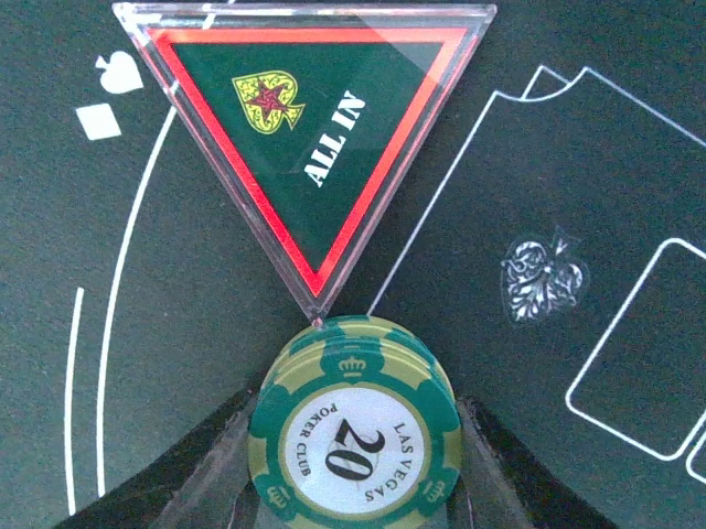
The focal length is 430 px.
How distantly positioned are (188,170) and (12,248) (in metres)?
0.041

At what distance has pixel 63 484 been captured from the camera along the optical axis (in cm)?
9.7

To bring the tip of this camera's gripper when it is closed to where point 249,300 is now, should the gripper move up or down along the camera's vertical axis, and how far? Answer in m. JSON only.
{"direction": "up", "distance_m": 0.026}

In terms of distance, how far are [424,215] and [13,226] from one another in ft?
0.282

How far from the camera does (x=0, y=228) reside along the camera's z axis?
0.293 ft

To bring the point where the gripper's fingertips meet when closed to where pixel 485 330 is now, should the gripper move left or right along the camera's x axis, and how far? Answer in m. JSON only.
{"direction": "right", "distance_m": 0.028}

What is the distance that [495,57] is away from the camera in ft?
0.290

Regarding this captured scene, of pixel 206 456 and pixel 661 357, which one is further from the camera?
pixel 661 357

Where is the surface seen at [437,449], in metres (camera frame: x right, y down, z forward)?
(0.013, 0.029, 0.067)

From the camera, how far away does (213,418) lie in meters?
0.076

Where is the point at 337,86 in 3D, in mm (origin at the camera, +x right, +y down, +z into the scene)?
(-3, -36, 86)

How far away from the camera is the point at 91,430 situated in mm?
96

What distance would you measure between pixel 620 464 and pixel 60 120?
14.6cm

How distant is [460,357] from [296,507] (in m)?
0.046

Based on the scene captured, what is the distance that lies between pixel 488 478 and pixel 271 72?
0.266 ft

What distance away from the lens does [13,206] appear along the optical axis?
0.291 feet

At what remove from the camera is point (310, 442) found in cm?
7.8

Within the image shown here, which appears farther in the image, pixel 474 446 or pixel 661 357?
pixel 661 357

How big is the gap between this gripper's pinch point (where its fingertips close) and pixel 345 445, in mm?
17

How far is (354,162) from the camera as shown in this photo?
89 mm

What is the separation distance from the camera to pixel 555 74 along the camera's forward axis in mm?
89

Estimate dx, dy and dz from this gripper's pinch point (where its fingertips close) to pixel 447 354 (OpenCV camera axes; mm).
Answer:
(20, -14, 1)

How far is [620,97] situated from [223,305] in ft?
0.313

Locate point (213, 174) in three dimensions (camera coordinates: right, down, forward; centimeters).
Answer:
(-2.9, -1.8, 8.9)
